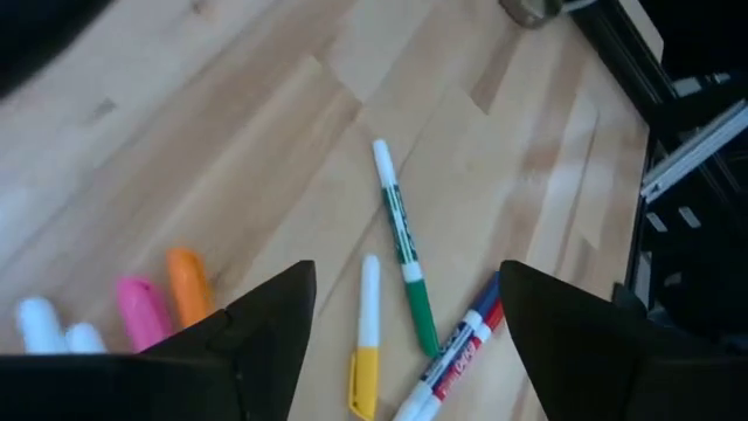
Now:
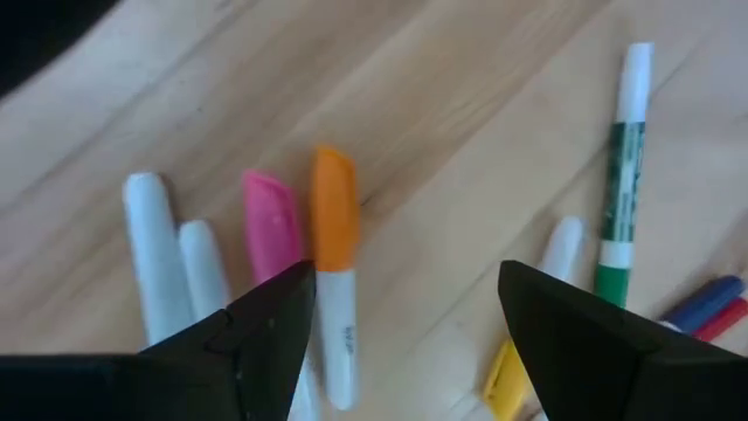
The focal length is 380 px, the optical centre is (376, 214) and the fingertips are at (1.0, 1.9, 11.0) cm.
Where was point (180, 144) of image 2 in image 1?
[62, 271]
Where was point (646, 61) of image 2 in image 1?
[385, 149]
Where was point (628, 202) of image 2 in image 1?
[404, 235]
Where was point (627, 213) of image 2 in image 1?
[406, 243]
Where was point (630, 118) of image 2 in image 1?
[387, 184]
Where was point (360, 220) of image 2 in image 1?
[212, 293]
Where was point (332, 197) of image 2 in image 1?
[186, 279]
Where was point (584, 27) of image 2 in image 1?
[342, 137]
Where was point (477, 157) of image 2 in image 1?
[291, 231]
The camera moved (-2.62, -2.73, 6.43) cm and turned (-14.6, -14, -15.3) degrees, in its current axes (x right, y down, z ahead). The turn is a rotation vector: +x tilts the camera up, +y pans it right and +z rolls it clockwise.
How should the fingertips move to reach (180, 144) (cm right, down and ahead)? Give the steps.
Match in image 1: (62, 271)
Lens distortion: small
With the camera's turn undone = (62, 271) rotated by (14.6, 14, 15.3) degrees = (198, 110)
Disparity in y = 110 - 144 = -34 px
Pixels from centre = 110 - 214 = -104 px
Depth = (focal length * move down - pixels from centre * move ahead) / disparity = (380 * (-2.73) - (-104) * 6.43) / (-34) = (-1037.4 - (-668.72)) / (-34) = -368.68 / (-34) = 10.8 cm
Right of the camera = (x - centre x) * depth / focal length = (180 - 376) * 10.8 / 380 = -5.6 cm
Down from the camera = (y - centre y) * depth / focal length = (144 - 214) * 10.8 / 380 = -2.0 cm
Offset = (right, down, depth) - fingertips = (-5.6, -2.0, 10.8) - (1.0, 1.9, 11.0) = (-6.6, -3.9, -0.2) cm
Between the fingers? no
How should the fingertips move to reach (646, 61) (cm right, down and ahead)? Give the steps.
Match in image 1: (385, 149)
Lens distortion: small
With the camera's turn undone = (385, 149) rotated by (14.6, 14, 15.3) degrees = (518, 57)
Disparity in x = 518 - 646 = -128 px
Pixels from centre = 518 - 376 = 142 px
Depth = (focal length * move right - pixels from centre * move ahead) / disparity = (380 * (-2.62) - 142 * 6.43) / (-128) = (-995.6 - 913.06) / (-128) = -1908.66 / (-128) = 14.9 cm
Right of the camera: about 10.8 cm
Down from the camera: about -6.1 cm
Offset = (right, down, depth) - fingertips = (10.8, -6.1, 14.9) - (1.0, 1.9, 11.0) = (9.8, -8.0, 3.9) cm
Between the fingers? no
